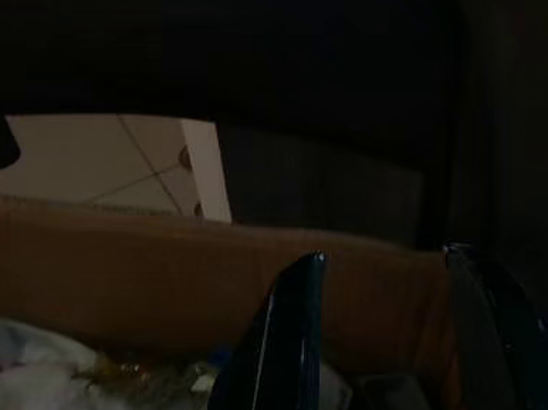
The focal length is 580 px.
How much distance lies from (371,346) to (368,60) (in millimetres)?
198

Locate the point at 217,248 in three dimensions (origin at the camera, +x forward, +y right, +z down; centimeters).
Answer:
(35.3, -3.2, 2.6)

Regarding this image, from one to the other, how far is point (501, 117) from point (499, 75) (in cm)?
3.0

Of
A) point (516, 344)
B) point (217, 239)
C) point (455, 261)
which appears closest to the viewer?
point (516, 344)

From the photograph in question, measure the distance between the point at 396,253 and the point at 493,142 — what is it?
132 mm

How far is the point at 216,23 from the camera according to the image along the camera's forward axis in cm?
39.6

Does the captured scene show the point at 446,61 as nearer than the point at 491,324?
No

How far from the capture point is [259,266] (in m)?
0.354

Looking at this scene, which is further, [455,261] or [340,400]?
[340,400]

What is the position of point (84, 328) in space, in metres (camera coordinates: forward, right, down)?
(0.442, -0.135, 0.089)

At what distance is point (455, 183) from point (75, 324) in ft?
0.993

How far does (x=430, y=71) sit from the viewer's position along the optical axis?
1.226 ft

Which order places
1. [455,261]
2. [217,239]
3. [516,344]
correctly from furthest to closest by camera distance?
[217,239] > [455,261] > [516,344]

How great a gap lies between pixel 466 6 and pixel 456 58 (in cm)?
3.5

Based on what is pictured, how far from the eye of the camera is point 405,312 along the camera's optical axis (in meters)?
0.369

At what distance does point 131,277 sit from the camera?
0.389m

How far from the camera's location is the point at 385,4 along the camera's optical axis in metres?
0.366

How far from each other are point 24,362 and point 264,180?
18.22 inches

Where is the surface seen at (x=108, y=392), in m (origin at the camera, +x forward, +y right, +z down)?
(0.363, -0.097, 0.111)

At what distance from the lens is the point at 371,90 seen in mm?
388

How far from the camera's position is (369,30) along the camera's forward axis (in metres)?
0.373

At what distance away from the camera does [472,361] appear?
85 mm

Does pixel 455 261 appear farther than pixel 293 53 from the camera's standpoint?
No
